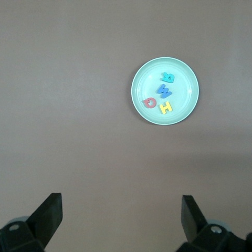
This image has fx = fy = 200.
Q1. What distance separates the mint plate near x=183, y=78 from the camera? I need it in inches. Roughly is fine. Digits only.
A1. 24

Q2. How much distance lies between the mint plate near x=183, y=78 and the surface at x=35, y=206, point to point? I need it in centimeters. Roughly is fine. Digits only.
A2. 63

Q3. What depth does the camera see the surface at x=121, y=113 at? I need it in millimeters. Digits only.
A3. 639

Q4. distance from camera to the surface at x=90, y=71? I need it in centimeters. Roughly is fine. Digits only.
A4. 64

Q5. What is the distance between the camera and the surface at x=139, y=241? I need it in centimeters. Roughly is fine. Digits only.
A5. 67

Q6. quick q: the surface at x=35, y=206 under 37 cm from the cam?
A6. No

